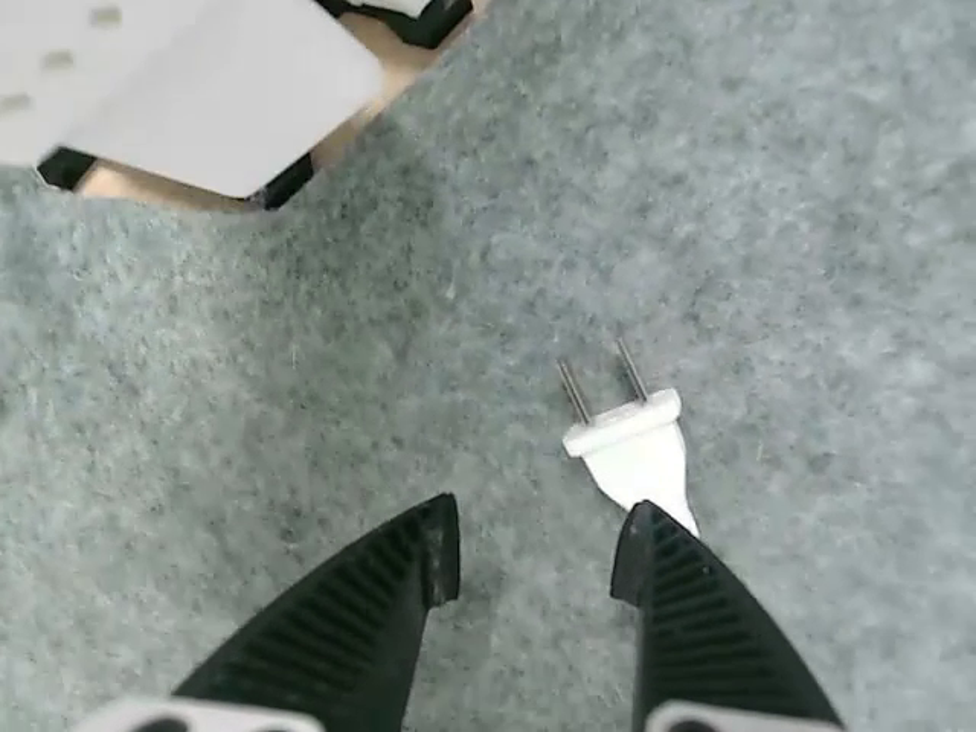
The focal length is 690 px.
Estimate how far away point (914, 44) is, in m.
0.127
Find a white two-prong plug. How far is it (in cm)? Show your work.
Pixel: (632, 446)
Endpoints: (566, 451), (680, 435)
Size in the image = sqrt((680 - 566)^2 + (451 - 435)^2) = 115 px
Physical size ≈ 2.4 cm
Distance from the camera = focal length * physical size / size in the image = 690 * 2.4 / 115 = 14.4 cm
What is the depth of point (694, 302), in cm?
14.2
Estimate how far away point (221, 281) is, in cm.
16.5
